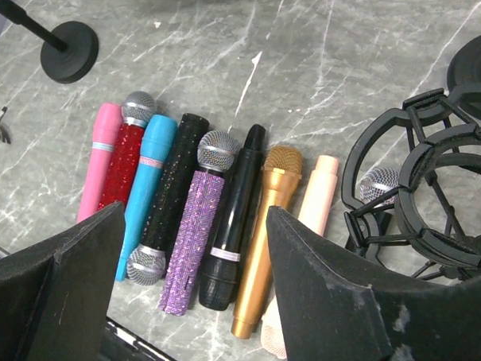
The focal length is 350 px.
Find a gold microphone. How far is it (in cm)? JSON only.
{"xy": [281, 170], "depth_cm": 40.5}
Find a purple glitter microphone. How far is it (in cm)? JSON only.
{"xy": [219, 146], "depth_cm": 43.3}
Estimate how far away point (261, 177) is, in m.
0.45
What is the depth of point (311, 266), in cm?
8.3
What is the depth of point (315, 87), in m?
0.46
